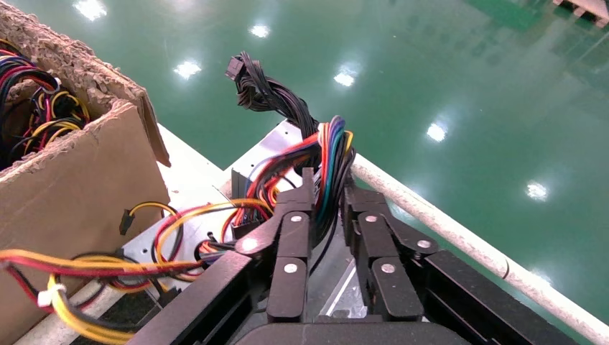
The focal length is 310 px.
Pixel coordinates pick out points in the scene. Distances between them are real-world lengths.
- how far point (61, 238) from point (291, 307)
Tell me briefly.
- Approximately 24.2 cm.
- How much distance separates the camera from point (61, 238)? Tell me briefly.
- Roughly 23.4 cm.
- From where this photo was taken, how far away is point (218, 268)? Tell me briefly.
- That's 8.9 cm.
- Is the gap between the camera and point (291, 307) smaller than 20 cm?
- Yes.
